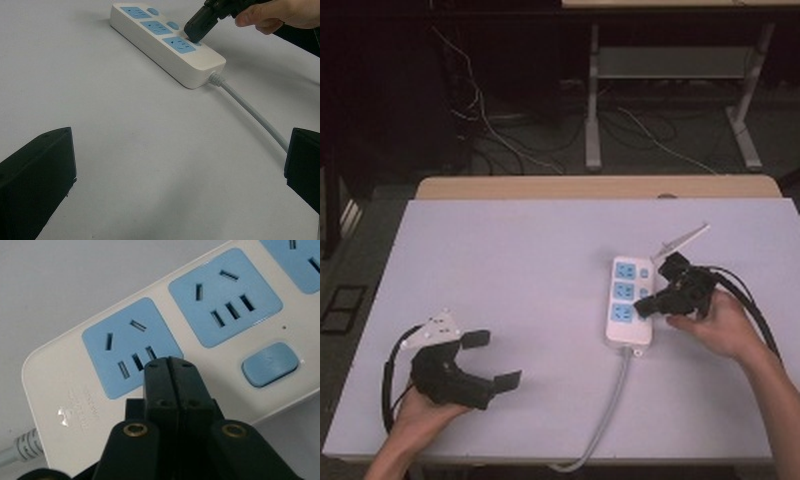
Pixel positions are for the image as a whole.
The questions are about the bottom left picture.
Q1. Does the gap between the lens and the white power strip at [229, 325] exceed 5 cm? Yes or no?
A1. yes

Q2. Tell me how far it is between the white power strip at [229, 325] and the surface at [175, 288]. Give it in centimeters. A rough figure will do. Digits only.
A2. 3

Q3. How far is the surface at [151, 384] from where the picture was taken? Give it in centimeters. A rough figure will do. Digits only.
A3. 8

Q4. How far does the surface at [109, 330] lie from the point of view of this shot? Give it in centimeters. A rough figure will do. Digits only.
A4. 12

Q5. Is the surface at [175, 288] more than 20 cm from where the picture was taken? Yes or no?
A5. no

